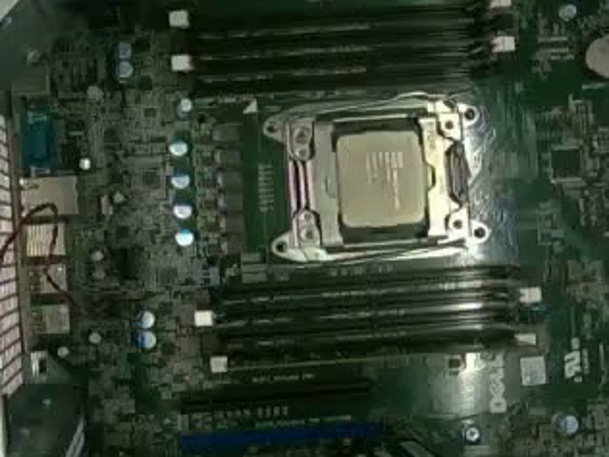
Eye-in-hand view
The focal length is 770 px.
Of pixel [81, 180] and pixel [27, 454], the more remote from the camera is pixel [81, 180].
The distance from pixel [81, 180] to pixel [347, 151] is 12.3 centimeters.
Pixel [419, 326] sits 37.0 centimeters from the camera.
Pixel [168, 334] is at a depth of 35.0 centimeters.
